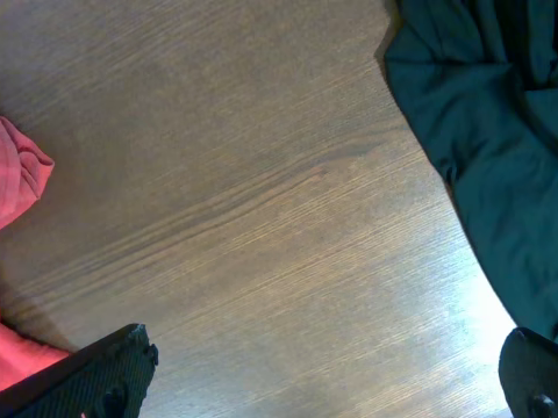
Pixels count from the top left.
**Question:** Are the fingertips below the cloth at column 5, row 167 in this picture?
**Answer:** Yes.

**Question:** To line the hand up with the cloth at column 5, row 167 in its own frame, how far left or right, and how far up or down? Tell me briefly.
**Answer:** Move 29.2 cm to the left and 3.6 cm down.

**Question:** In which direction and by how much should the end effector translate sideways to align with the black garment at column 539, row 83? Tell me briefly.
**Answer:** Around 17.7 cm to the right.

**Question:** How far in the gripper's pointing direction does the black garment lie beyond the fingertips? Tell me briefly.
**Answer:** Looks like 25.7 cm.

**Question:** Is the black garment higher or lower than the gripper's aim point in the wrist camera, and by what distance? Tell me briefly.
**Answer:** 3.7 cm up relative to the gripper axis.

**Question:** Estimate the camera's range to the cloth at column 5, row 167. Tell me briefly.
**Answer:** Roughly 33.8 cm.

